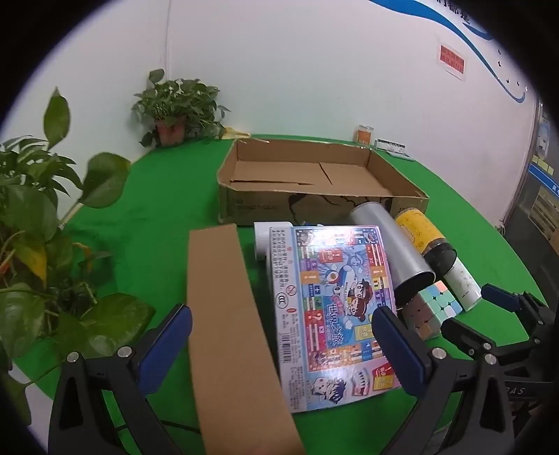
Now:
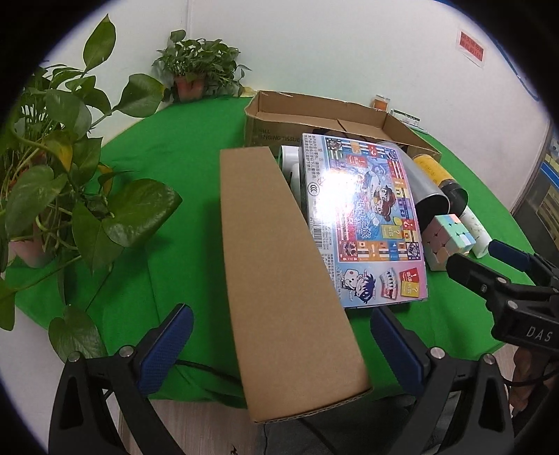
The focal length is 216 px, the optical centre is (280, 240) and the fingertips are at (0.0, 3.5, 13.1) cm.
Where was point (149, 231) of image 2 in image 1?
[130, 341]
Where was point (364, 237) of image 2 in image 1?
[335, 344]
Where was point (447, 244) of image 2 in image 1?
[429, 321]
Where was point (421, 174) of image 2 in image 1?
[404, 242]
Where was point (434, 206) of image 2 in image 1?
[418, 282]
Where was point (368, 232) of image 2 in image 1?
[340, 337]
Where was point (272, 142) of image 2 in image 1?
[246, 212]
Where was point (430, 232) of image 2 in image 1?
[413, 307]
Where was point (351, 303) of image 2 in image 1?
[321, 405]
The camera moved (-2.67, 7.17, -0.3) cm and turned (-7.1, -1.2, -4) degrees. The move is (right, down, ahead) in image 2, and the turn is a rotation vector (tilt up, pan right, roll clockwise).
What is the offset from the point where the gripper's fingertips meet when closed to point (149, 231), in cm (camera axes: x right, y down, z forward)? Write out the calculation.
Same point in image 1: (130, 341)
Lens distortion: too large to triangulate
Estimated depth ≈ 17.8 cm
Right of the camera ≈ -12.5 cm
Down from the camera ≈ -0.8 cm
From the fingertips = (right, down, depth) - fingertips = (-12.5, -0.8, 17.8) - (0.0, 3.5, 13.1) = (-12.5, -4.3, 4.7) cm
Between the fingers? no
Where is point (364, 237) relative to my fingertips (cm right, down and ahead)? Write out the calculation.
Same point in image 1: (335, 344)
Lens distortion: too large to triangulate
Estimated depth ≈ 17.1 cm
Right of the camera ≈ 7.0 cm
Down from the camera ≈ -0.3 cm
From the fingertips = (right, down, depth) - fingertips = (7.0, -0.3, 17.1) - (0.0, 3.5, 13.1) = (7.0, -3.8, 4.0) cm
Between the fingers? no
